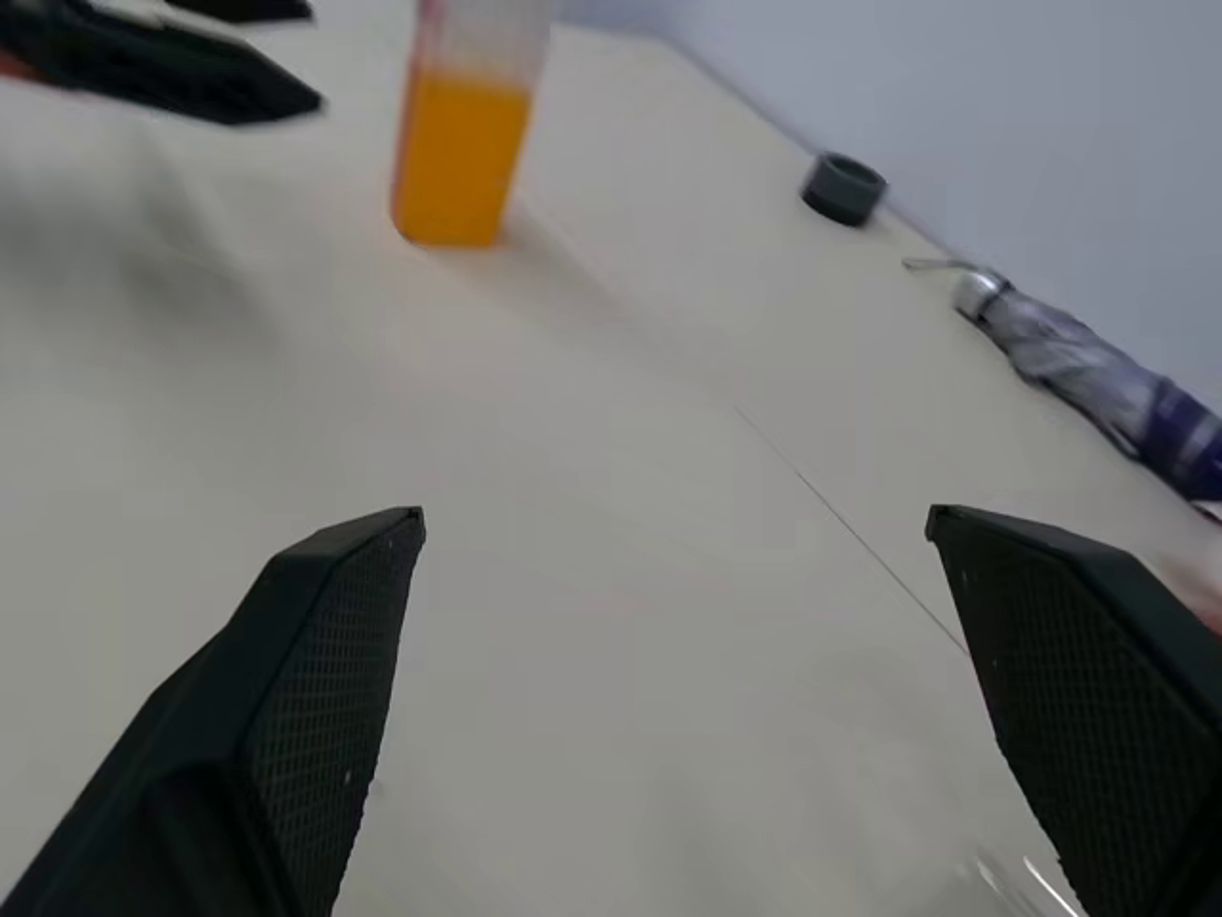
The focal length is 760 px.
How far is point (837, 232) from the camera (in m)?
0.623
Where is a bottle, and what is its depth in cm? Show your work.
Pixel: (466, 134)
Edge pixels: (403, 111), (528, 129)
Apparent size = sqrt((528 - 403)^2 + (129 - 111)^2) = 126 px
Actual size ≈ 6.2 cm
Distance = focal length * actual size / apparent size = 760 * 6.2 / 126 = 37.4 cm
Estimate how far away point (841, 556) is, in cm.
32.2
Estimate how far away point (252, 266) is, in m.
0.335
